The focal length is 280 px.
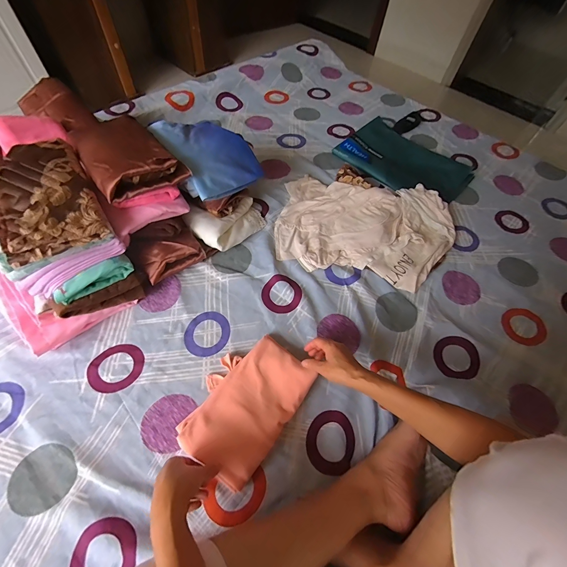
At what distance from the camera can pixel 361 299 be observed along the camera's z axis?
637 millimetres

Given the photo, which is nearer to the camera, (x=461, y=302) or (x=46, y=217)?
(x=46, y=217)

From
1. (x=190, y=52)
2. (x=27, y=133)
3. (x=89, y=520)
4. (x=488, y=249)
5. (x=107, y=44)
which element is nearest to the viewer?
(x=89, y=520)

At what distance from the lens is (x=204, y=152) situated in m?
0.583

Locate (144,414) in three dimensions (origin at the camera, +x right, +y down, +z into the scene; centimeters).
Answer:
(-23.9, 22.6, 48.9)

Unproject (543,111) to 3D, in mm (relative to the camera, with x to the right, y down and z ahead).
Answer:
(1665, -1101, 1820)

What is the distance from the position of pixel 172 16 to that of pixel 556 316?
2046 millimetres

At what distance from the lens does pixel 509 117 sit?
1835 mm

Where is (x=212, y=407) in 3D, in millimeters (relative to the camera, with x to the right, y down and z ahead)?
(-118, 205, 472)

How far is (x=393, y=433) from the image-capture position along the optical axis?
47.1 cm

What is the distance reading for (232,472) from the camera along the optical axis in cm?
43.0

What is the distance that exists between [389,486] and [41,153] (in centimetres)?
77.9

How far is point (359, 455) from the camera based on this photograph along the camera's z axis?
0.482m

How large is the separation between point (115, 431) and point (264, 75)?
1.188m

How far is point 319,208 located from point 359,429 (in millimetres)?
521

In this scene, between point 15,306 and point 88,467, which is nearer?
point 88,467

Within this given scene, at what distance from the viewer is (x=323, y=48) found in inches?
45.57

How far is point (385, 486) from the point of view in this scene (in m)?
0.419

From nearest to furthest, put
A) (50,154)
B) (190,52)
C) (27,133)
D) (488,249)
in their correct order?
(50,154), (27,133), (488,249), (190,52)

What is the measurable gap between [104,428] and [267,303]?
36.1 centimetres

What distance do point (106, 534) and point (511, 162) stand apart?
1338 mm

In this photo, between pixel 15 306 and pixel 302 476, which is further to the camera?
pixel 15 306

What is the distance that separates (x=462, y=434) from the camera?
0.360 metres
